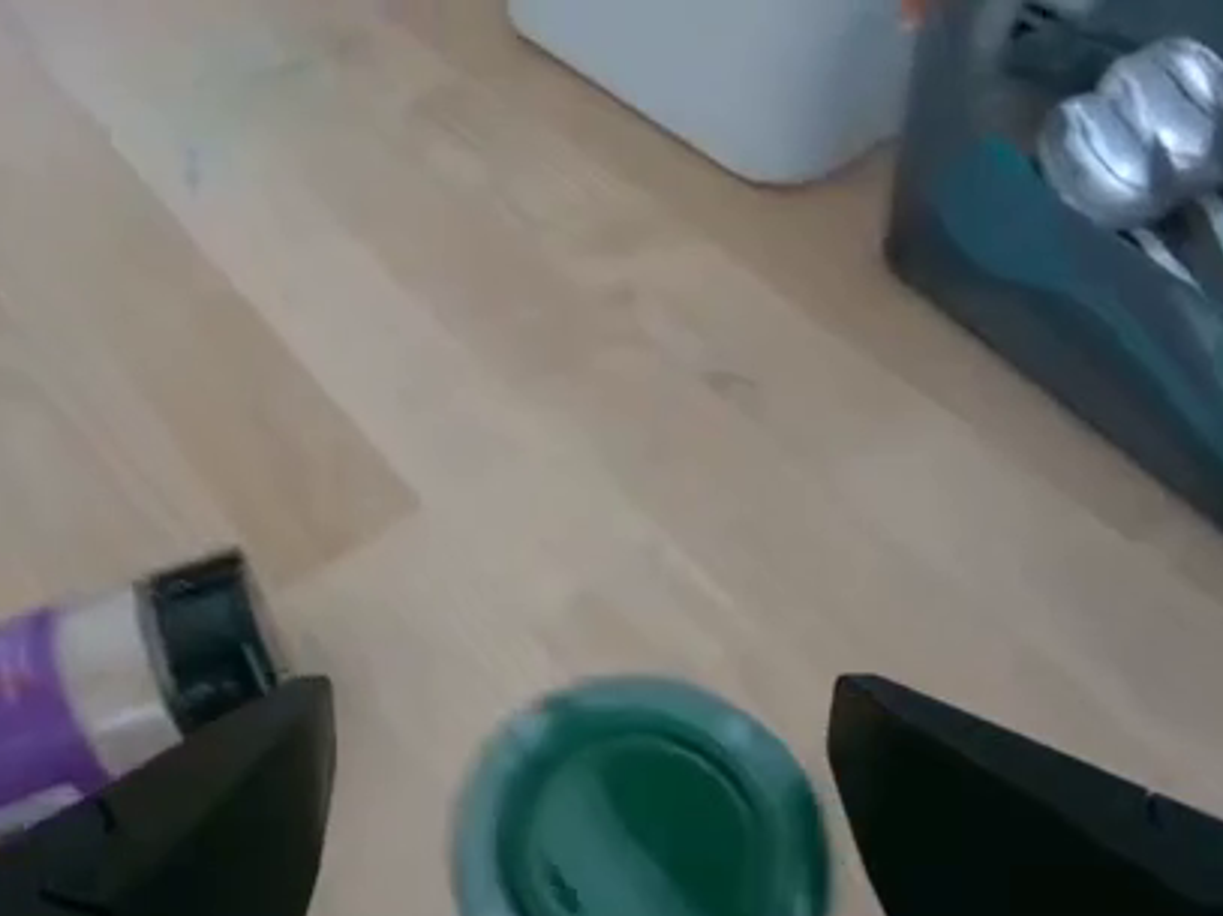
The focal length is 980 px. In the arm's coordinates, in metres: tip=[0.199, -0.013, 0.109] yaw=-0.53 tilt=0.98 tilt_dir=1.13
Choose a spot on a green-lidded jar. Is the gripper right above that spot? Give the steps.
Green-lidded jar: at (644, 896)
Where the gripper would land: (582, 739)
Gap right in the image: about 0.006 m
Gap up in the image: about -0.018 m
Image right, in the arm's axes = (cos(yaw), sin(yaw)) = (cos(-0.53), sin(-0.53)) = (0.863, -0.506)
Image up, in the arm's axes = (-sin(yaw), cos(yaw)) = (0.506, 0.863)
Move = gap right * image right + gap up * image up = 0.006 * (0.863, -0.506) + (-0.018) * (0.506, 0.863) = (-0.004, -0.019) m
New position = tip + move = (0.199, -0.013) + (-0.004, -0.019) = (0.195, -0.032) m
Distance to move = sqrt((-0.004)^2 + (-0.019)^2) = 0.019 m
Lined up (within 0.02 m)? 0.019 < 0.02, so yes
